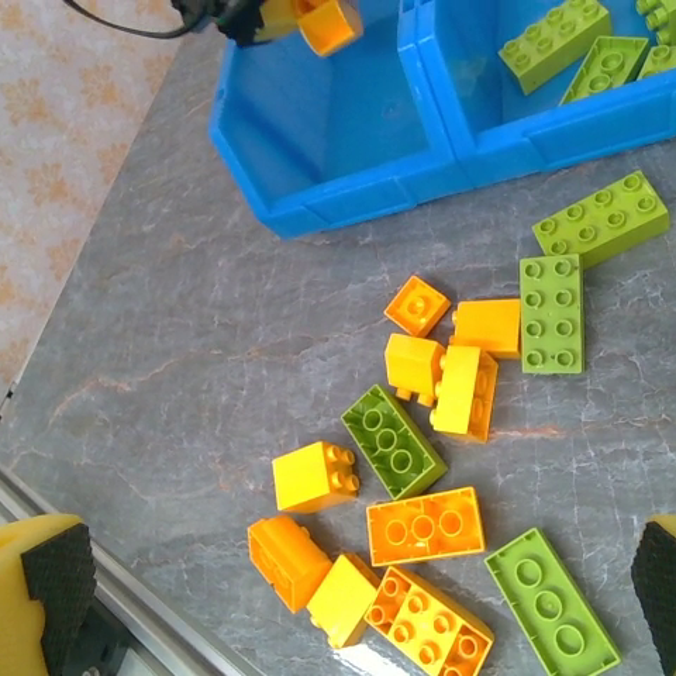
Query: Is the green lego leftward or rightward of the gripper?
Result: Right.
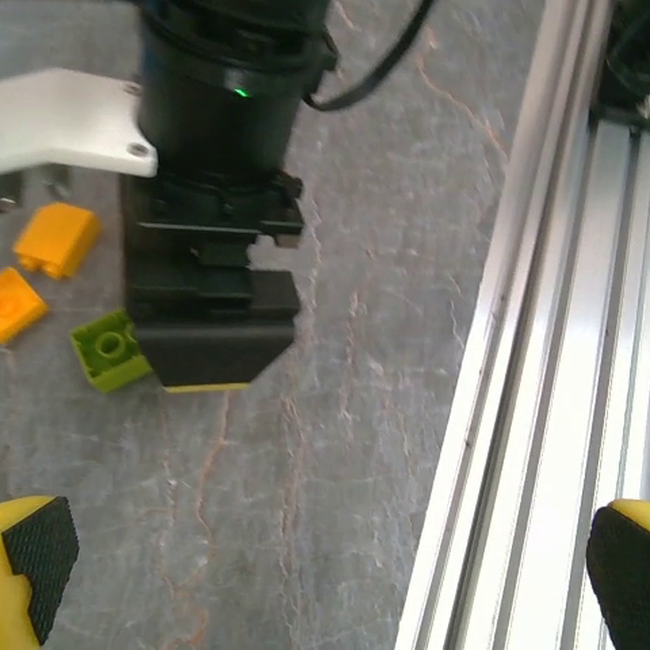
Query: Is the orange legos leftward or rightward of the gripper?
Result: Left.
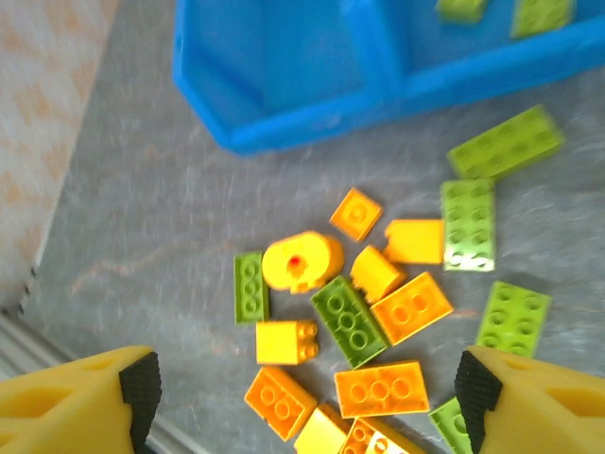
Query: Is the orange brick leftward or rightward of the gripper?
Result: Right.
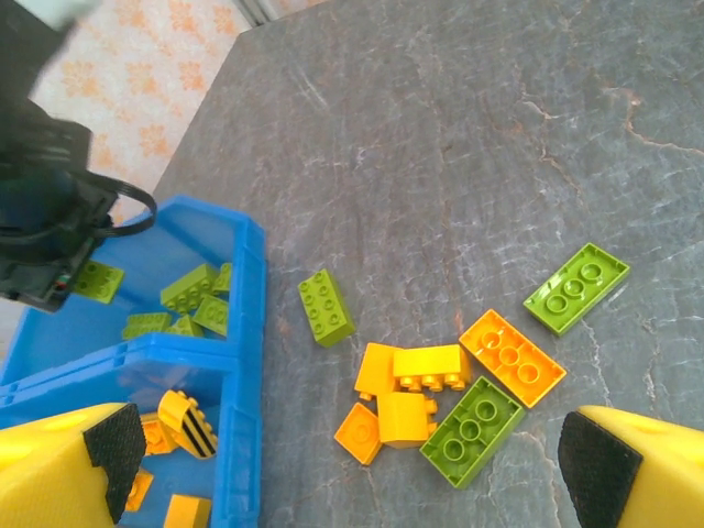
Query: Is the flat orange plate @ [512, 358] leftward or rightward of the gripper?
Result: Right.
